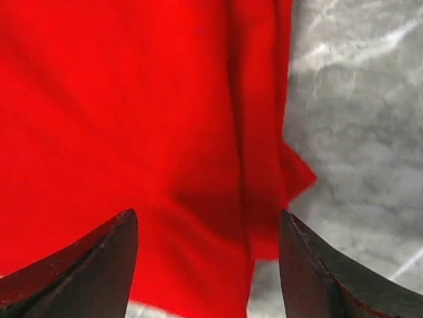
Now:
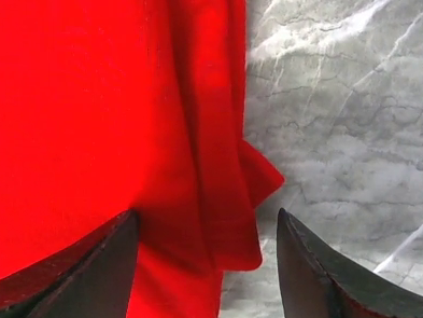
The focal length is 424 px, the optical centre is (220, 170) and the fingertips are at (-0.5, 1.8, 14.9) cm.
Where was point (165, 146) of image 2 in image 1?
[213, 144]
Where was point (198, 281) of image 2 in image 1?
[232, 270]
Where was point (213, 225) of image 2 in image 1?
[251, 218]
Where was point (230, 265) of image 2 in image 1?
[263, 256]
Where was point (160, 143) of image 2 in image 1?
[209, 142]
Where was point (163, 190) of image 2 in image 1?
[208, 183]
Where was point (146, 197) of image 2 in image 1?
[192, 190]
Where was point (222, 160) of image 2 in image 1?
[261, 157]
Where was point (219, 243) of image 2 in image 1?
[255, 234]
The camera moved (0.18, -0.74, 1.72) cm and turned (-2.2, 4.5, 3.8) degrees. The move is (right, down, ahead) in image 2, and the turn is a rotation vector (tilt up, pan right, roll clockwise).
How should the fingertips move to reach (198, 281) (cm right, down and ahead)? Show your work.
Match in image 1: (232, 270)
Lens distortion: small
With the camera's turn undone = (232, 270) rotated by (2.2, -4.5, -3.8) degrees = (205, 253)
Shift in y = 253 - 281 = -28 px
Pixels from centre = 253 - 170 = 83 px
Depth = (focal length * move down - pixels from centre * move ahead) / shift = (424 * (-0.74) - 83 * 1.72) / (-28) = (-313.76 - 142.76) / (-28) = -456.52 / (-28) = 16.3 cm
Right of the camera = (x - centre x) * depth / focal length = (198 - 220) * 16.3 / 424 = -0.8 cm
Down from the camera = (y - centre y) * depth / focal length = (281 - 170) * 16.3 / 424 = 4.3 cm
From the fingertips = (right, down, depth) - fingertips = (-0.8, 4.3, 16.3) - (-0.5, 1.8, 14.9) = (-0.3, 2.5, 1.4) cm
Would the fingertips close on that exact spot? no
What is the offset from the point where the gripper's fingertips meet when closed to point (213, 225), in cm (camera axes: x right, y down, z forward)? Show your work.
Match in image 1: (251, 218)
Lens distortion: small
With the camera's turn undone = (251, 218) rotated by (2.2, -4.5, -3.8) degrees = (220, 200)
Shift in y = 200 - 225 = -25 px
Pixels from centre = 200 - 170 = 30 px
Depth = (focal length * move down - pixels from centre * move ahead) / shift = (424 * (-0.74) - 30 * 1.72) / (-25) = (-313.76 - 51.6) / (-25) = -365.36 / (-25) = 14.6 cm
Right of the camera = (x - centre x) * depth / focal length = (213 - 220) * 14.6 / 424 = -0.2 cm
Down from the camera = (y - centre y) * depth / focal length = (225 - 170) * 14.6 / 424 = 1.9 cm
From the fingertips = (right, down, depth) - fingertips = (-0.2, 1.9, 14.6) - (-0.5, 1.8, 14.9) = (0.3, 0.1, -0.3) cm
Would the fingertips close on that exact spot? yes
